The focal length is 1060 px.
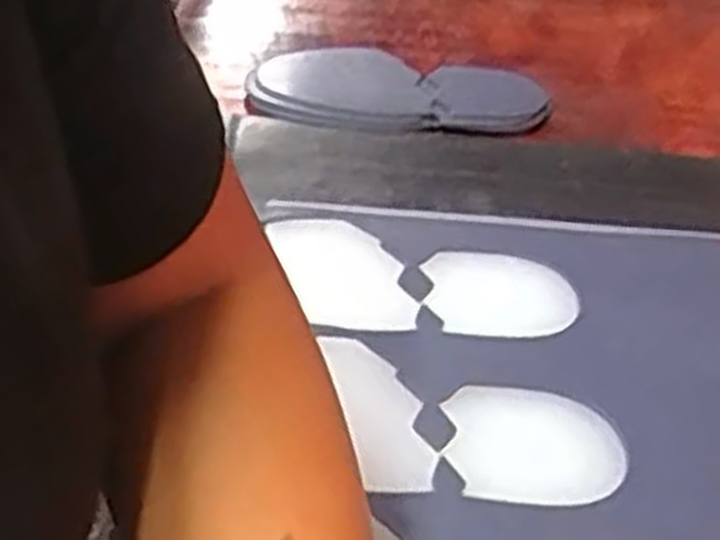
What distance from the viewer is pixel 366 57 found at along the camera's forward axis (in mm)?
841

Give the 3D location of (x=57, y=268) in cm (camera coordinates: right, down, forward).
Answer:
(-7.9, 0.0, 27.2)

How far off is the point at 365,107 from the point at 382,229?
0.19 m

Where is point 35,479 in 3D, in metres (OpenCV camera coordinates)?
(-0.084, 0.054, 0.268)

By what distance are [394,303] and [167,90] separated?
0.28m

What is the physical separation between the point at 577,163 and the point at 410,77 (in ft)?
0.52

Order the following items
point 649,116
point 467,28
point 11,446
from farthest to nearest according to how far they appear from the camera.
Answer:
point 467,28
point 649,116
point 11,446

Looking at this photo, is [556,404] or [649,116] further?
[649,116]

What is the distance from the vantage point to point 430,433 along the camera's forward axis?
0.49 metres

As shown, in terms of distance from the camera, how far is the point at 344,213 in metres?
0.62

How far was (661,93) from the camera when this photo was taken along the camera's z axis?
868 millimetres

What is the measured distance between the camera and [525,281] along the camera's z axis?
58.8cm

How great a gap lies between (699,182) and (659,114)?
0.366 feet

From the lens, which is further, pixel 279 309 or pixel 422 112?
pixel 422 112

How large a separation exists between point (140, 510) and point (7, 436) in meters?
0.06

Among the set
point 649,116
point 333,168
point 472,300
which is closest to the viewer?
point 472,300

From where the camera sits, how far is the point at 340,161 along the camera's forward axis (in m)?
0.72

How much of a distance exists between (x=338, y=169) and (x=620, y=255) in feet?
0.62

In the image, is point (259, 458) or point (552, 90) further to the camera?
point (552, 90)

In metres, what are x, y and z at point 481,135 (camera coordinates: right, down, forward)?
(0.084, -0.094, 0.754)

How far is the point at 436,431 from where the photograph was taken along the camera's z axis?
0.49 m

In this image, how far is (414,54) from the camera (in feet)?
2.86

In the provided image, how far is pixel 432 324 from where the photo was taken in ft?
1.81
